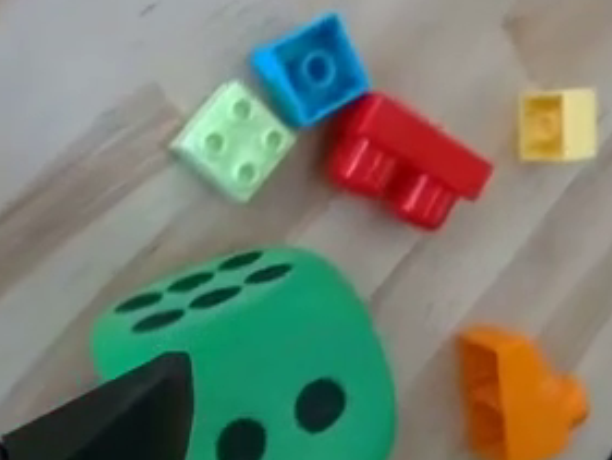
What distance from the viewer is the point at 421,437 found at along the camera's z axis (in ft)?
1.082

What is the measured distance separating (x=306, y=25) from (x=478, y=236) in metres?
0.133

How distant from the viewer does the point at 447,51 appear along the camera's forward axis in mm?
316

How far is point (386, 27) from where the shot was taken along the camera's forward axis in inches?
11.91

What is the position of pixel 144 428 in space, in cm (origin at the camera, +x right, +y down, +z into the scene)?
(-2.0, 2.5, 8.9)

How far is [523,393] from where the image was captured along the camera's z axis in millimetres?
314

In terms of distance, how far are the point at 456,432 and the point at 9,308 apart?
0.208m

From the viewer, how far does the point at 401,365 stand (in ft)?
1.055

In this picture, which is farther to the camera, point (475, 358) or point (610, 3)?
point (610, 3)

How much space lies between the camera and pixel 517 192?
339mm

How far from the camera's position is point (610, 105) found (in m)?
0.360

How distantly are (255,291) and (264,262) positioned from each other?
0.025 metres

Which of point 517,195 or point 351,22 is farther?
point 517,195

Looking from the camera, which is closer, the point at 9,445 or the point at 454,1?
the point at 9,445

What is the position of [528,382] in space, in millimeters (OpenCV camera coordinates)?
(102, 70, 315)

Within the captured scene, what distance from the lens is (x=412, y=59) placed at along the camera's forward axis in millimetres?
309

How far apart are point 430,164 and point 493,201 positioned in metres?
0.068

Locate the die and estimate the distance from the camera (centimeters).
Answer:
(247,391), 20.7 centimeters
